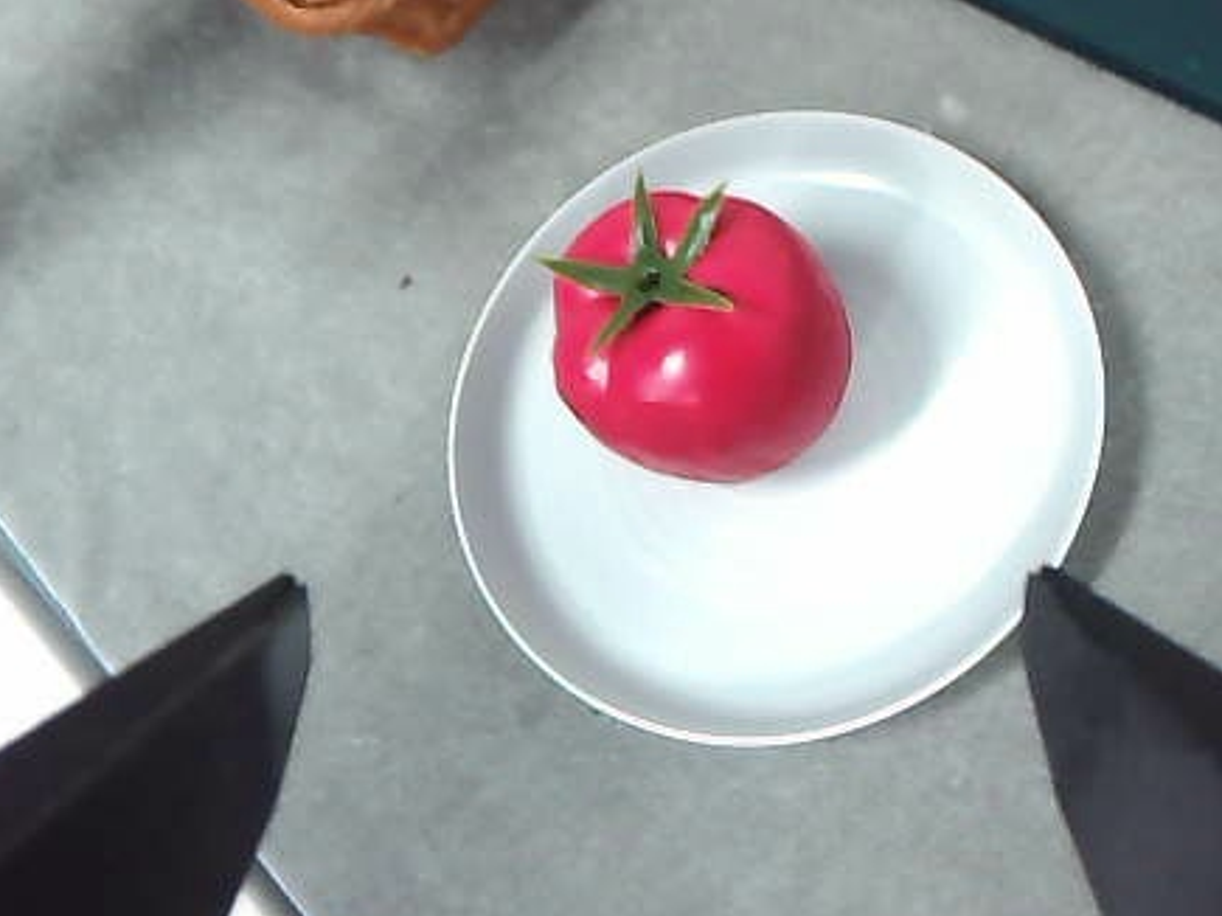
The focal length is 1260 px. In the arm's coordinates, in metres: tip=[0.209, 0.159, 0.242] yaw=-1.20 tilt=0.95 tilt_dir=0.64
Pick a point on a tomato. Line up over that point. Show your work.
Tomato: pixel (703, 341)
Going straight down, the gripper lands at: (980, 873)
Error right in the picture ≈ -0.043 m
Error up in the picture ≈ 0.113 m
Picture right, in the arm's axes = (cos(yaw), sin(yaw)) = (cos(-1.20), sin(-1.20)) = (0.362, -0.932)
Picture up, in the arm's axes = (-sin(yaw), cos(yaw)) = (0.932, 0.362)
Move = error right * picture right + error up * picture up = -0.043 * (0.362, -0.932) + 0.113 * (0.932, 0.362) = (0.090, 0.081) m
New position = tip + move = (0.209, 0.159) + (0.090, 0.081) = (0.299, 0.240) m
Distance to move = sqrt(0.090^2 + 0.081^2) = 0.121 m
Lined up to begin with (within 0.02 m)? 0.121 >= 0.02, so no
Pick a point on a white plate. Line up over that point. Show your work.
White plate: pixel (796, 605)
Going straight down, the gripper lands at: (980, 873)
Error right in the picture ≈ -0.039 m
Error up in the picture ≈ 0.066 m
Picture right, in the arm's axes = (cos(yaw), sin(yaw)) = (cos(-1.20), sin(-1.20)) = (0.362, -0.932)
Picture up, in the arm's axes = (-sin(yaw), cos(yaw)) = (0.932, 0.362)
Move = error right * picture right + error up * picture up = -0.039 * (0.362, -0.932) + 0.066 * (0.932, 0.362) = (0.047, 0.060) m
New position = tip + move = (0.209, 0.159) + (0.047, 0.060) = (0.256, 0.219) m
Distance to move = sqrt(0.047^2 + 0.060^2) = 0.076 m
Lined up to begin with (within 0.02 m)? 0.076 >= 0.02, so no
